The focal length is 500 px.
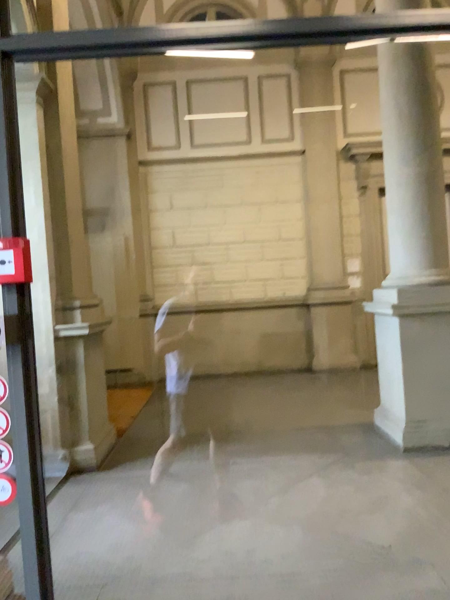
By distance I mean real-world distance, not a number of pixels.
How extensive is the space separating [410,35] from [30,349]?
5.07 ft

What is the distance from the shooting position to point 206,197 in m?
1.56

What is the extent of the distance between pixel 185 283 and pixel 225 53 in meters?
0.75

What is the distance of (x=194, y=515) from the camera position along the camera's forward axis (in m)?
3.43

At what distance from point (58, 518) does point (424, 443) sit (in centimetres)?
304

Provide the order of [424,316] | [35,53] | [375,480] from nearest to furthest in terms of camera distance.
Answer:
[35,53] → [375,480] → [424,316]

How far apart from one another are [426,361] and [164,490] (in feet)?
8.30

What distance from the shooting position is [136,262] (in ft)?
5.26

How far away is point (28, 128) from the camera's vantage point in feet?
5.12

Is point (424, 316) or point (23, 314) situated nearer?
point (23, 314)

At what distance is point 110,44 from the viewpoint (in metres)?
1.53

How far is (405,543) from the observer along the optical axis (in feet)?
9.44

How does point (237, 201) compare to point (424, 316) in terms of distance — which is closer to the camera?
point (237, 201)

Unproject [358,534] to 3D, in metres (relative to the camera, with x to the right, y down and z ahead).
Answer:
(0.80, 1.42, 3.00)

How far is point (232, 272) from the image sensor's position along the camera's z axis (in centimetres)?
160

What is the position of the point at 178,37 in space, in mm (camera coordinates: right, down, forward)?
(-147, -804, 1539)

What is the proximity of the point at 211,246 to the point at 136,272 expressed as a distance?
26 centimetres

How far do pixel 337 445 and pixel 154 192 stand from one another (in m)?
3.57

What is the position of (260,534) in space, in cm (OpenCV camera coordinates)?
(21, 147, 310)

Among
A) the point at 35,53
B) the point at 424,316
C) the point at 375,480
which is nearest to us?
the point at 35,53

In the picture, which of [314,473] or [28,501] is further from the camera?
[314,473]

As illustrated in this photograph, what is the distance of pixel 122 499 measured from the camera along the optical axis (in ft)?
12.4

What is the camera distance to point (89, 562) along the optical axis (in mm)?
2938
